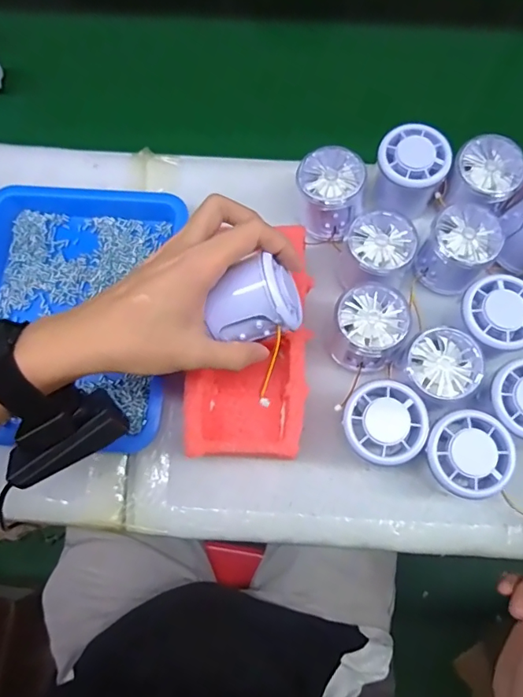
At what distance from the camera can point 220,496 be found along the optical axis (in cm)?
38.4

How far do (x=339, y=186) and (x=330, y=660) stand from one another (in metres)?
0.45

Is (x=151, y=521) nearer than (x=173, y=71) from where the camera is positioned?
Yes

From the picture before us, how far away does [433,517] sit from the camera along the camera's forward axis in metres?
0.36

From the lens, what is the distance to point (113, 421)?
0.997 feet

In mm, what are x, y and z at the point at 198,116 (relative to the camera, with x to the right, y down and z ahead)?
(-101, -384, 791)

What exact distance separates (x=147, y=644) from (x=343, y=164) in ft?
1.62

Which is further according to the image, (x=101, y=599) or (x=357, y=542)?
(x=101, y=599)

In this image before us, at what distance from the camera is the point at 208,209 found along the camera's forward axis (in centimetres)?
32.2

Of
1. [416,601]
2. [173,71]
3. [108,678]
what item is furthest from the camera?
[416,601]

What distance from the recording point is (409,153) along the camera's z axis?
0.38m

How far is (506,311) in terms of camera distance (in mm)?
343

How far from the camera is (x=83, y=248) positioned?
17.10 inches

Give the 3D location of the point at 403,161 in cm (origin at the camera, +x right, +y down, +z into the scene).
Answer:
(11.5, -15.1, 37.9)

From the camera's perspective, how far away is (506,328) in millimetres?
341

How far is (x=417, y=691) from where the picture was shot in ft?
3.09

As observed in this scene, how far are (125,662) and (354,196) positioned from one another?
0.49m

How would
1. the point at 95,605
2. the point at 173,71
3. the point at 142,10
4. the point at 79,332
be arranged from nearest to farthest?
the point at 79,332, the point at 95,605, the point at 142,10, the point at 173,71

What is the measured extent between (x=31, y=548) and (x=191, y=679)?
0.74 metres

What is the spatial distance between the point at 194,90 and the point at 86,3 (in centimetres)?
20.0

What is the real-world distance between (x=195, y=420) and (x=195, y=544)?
0.33 m

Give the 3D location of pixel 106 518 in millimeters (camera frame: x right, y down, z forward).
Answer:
(-117, 129, 378)
